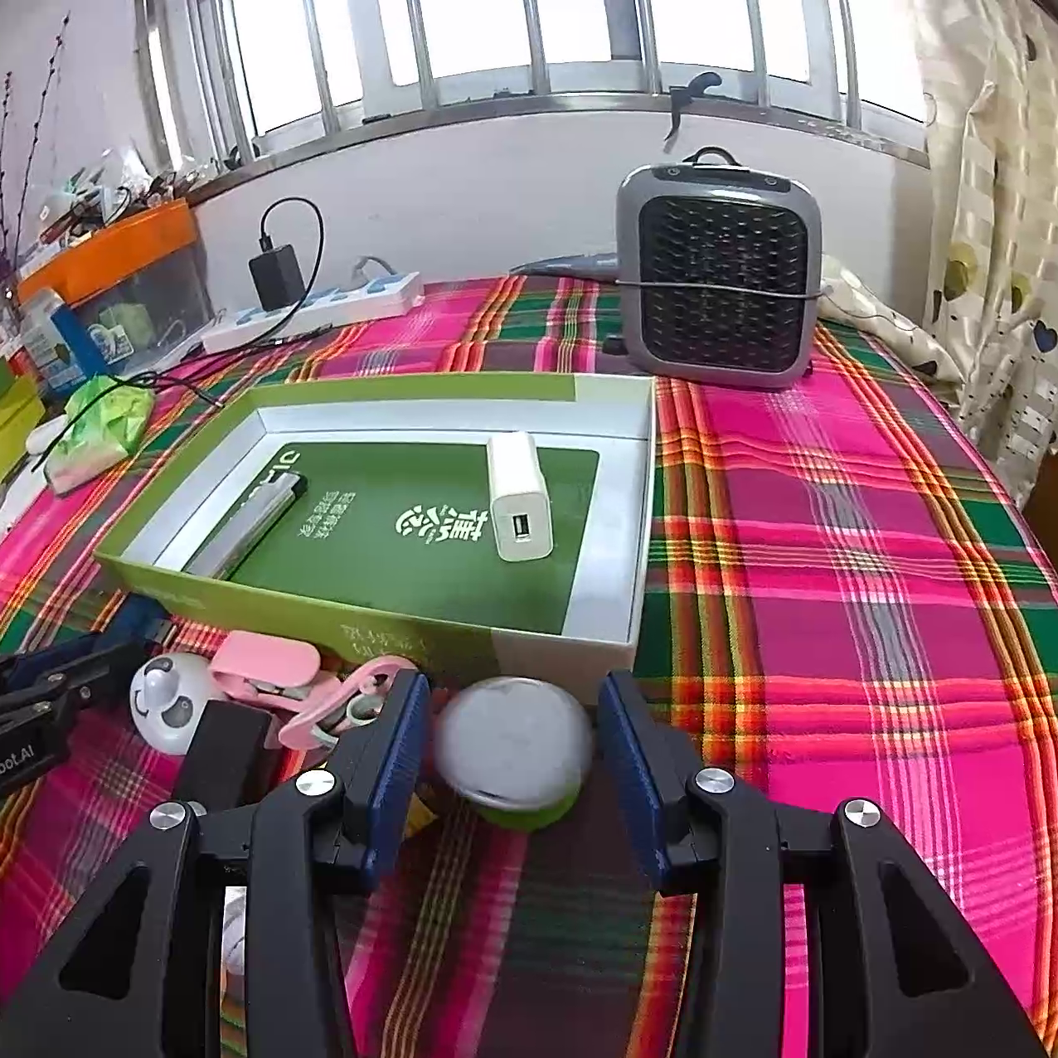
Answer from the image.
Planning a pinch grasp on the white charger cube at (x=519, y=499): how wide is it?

Around 19 millimeters, I'd say.

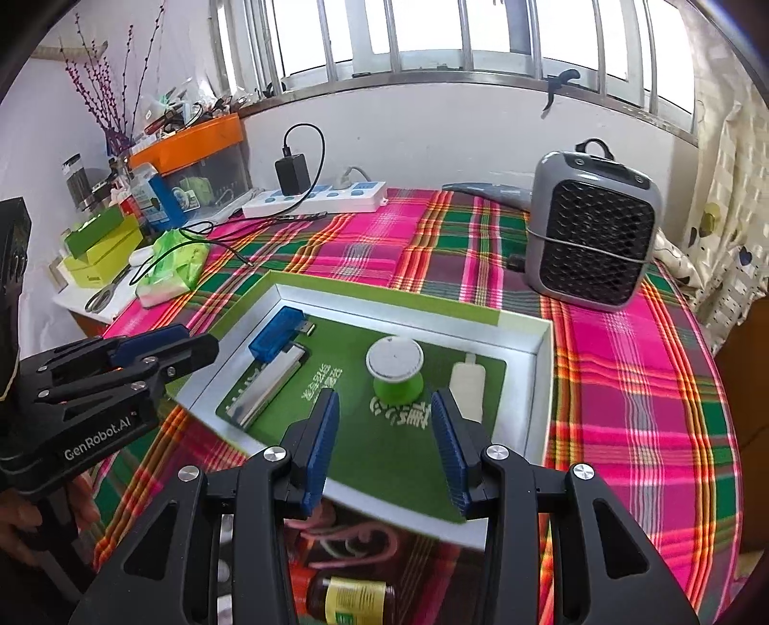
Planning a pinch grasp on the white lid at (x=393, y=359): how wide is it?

Around 33 millimeters, I'd say.

